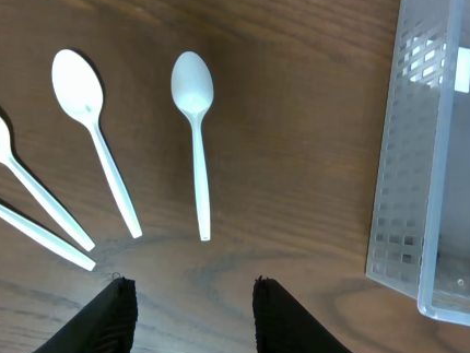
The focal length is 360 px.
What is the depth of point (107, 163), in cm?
30.4
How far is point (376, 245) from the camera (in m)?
0.306
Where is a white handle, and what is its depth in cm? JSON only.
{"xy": [50, 242], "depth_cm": 29.3}
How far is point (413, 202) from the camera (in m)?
0.266
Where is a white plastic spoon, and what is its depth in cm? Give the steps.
Position in the image: (74, 79)
Edge pixels: (62, 51), (137, 237)
Span in pixels = √((137 − 62)² + (237 − 51)²) = 201 px
Real span ≈ 17.4 cm
Depth = focal length × real span ÷ span in pixels = 360 × 17.4 ÷ 201 = 31.2 cm
